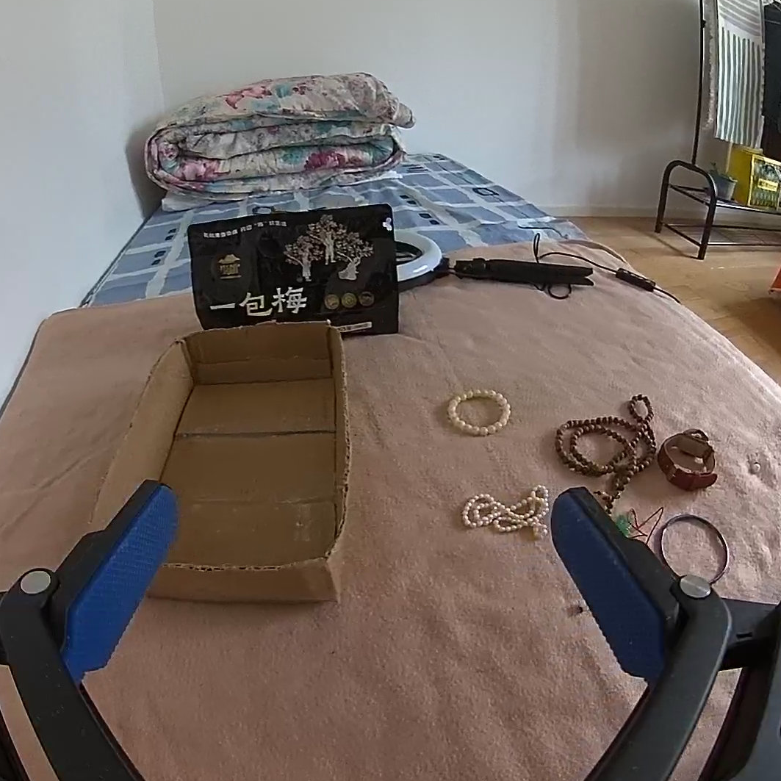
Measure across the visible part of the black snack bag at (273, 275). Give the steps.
True size ≈ 23.3 cm
Edges: (192, 280), (396, 268)
Size in the image = √((396 - 192)² + (280 - 268)²) = 204 px
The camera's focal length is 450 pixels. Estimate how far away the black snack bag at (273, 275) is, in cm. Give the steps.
Depth = focal length · true size / size in the image = 450 · 23.3 / 204 = 51.4 cm
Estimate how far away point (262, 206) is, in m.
1.10
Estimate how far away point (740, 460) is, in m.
0.32
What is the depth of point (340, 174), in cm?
120.0
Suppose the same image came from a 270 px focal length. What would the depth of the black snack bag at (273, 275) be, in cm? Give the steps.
Depth = focal length · true size / size in the image = 270 · 23.3 / 204 = 30.8 cm
